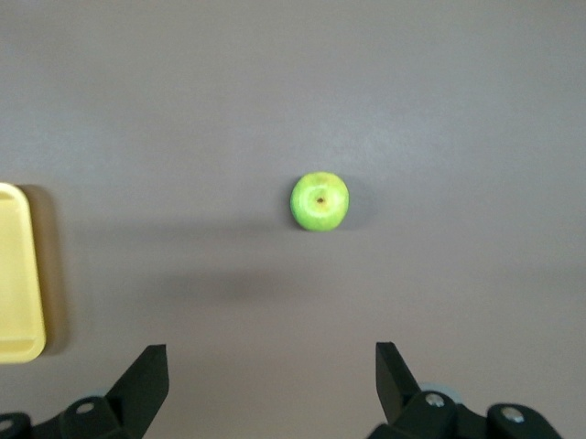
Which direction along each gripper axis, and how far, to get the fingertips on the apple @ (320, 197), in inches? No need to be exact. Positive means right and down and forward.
[+2, -2, +11]
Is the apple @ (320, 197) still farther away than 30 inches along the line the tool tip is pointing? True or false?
False
